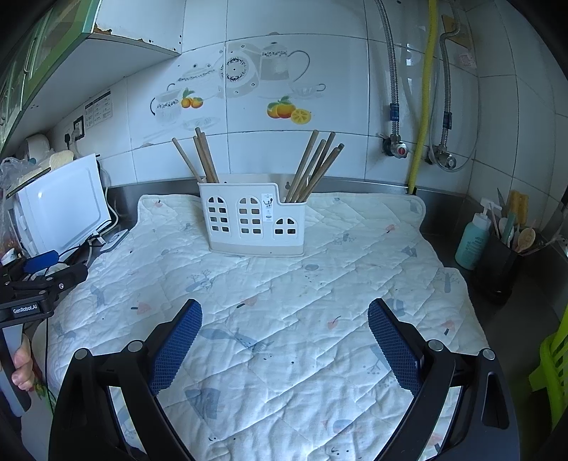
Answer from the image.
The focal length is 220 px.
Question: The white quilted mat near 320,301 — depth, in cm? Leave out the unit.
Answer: 31.4

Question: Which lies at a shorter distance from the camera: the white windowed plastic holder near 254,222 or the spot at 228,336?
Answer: spot at 228,336

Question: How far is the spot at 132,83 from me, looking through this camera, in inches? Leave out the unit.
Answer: 15.7

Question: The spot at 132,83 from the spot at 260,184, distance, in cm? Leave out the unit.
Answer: 55.3

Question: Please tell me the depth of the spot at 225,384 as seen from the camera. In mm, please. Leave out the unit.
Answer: 201

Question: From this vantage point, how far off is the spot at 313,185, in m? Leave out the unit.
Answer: 0.335

